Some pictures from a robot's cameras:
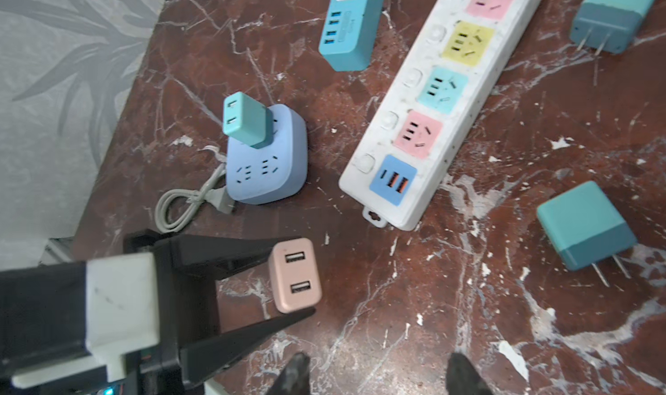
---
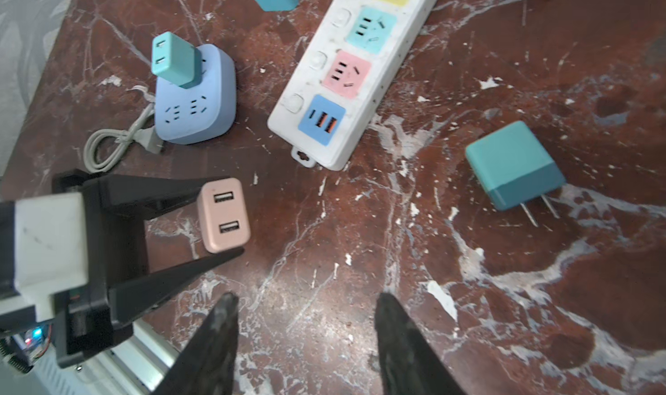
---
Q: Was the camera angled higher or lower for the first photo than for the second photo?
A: higher
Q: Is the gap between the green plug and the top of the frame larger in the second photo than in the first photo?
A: no
